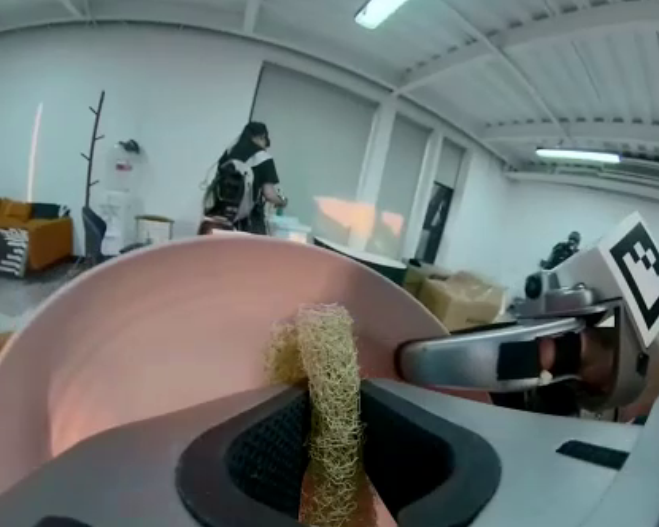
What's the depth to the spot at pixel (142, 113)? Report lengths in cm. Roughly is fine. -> It's roughly 186 cm from the lens.
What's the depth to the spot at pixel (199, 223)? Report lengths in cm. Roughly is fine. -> It's roughly 245 cm from the lens.
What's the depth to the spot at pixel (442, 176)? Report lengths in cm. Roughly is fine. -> It's roughly 371 cm from the lens.
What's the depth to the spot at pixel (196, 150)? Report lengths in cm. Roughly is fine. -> It's roughly 223 cm from the lens.
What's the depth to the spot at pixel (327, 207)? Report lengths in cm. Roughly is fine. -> It's roughly 313 cm from the lens.
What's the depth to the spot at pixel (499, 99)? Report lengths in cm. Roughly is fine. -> It's roughly 233 cm from the lens.
